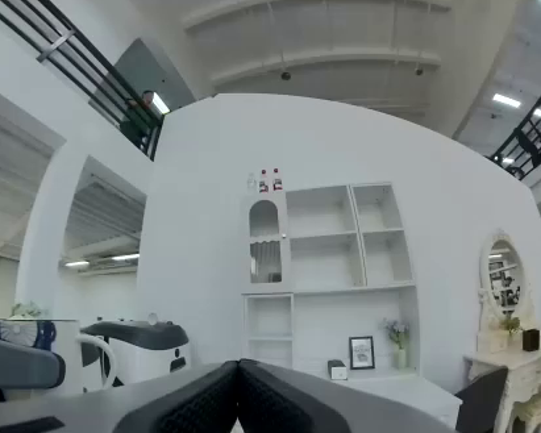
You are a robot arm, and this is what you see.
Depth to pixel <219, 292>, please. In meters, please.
Pixel <219, 292> sits about 1.331 meters away.
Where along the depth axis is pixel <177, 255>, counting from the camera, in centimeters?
It's about 153.6 centimeters away.
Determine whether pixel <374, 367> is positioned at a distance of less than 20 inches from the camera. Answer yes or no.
no
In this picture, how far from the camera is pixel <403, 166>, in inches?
It's about 63.1 inches away.
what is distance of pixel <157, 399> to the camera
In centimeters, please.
Its depth is about 4.5 centimeters.
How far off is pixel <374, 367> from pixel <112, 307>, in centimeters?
About 465.7 centimeters apart.
